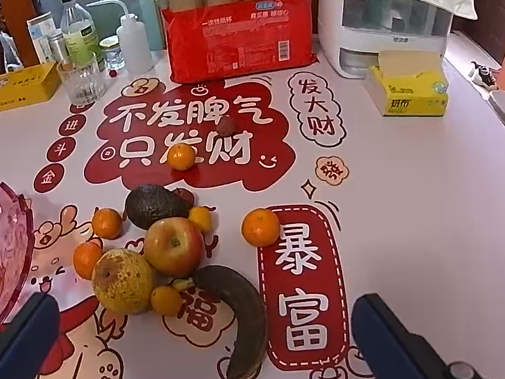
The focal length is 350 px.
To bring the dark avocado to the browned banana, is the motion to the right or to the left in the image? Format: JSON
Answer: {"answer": "right"}
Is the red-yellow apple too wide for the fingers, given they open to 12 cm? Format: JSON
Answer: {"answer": false}
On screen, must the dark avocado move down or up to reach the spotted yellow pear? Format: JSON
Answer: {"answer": "down"}
